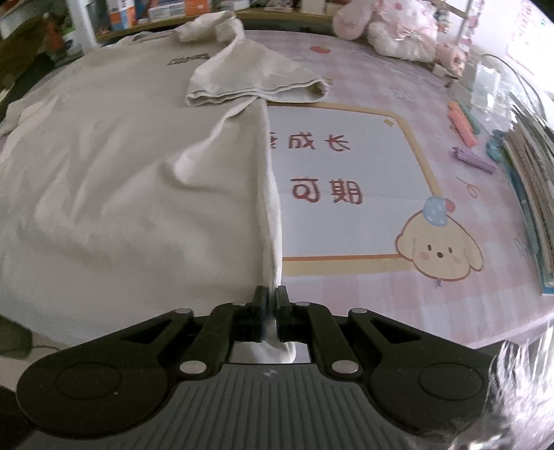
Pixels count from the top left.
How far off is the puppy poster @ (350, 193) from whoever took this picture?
It's roughly 21 cm from the lens.

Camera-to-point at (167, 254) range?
Looks like 18 cm.

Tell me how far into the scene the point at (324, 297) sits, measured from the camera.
17 cm, roughly.

